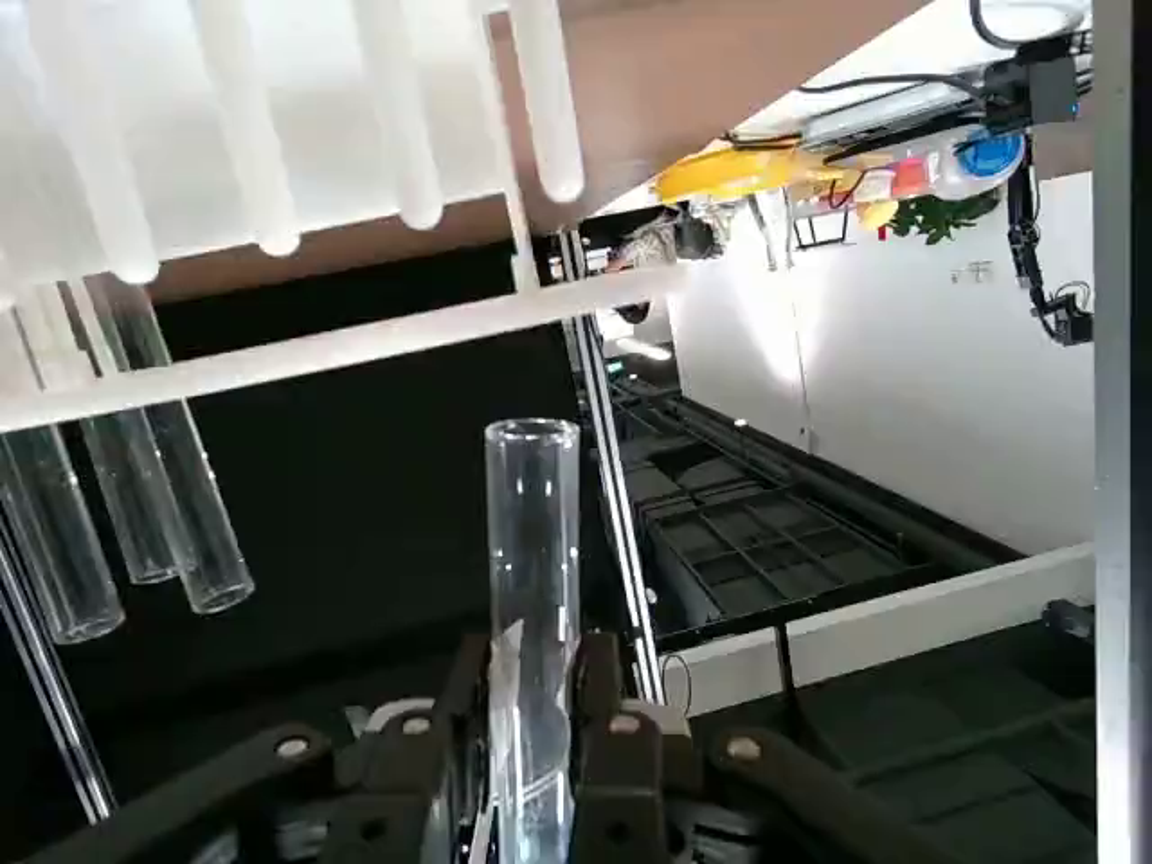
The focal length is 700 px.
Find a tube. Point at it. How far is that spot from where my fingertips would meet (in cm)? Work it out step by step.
Where the fingertips would meet: at (542, 668), depth ≈ 15.6 cm
Tube: at (533, 454), depth ≈ 13.6 cm
Forward = object depth - fingertip depth = 13.6 - 15.6 = -2.0 cm
Right of the fingertips ≈ -0.1 cm
Down from the fingertips ≈ -4.8 cm
Total distance = sqrt(forward^2 + right^2 + down^2) = sqrt((-2.0)^2 + (-0.1)^2 + (-4.8)^2) = 5.2 cm
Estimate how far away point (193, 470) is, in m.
0.188
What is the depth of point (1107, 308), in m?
0.216
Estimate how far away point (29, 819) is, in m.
1.338
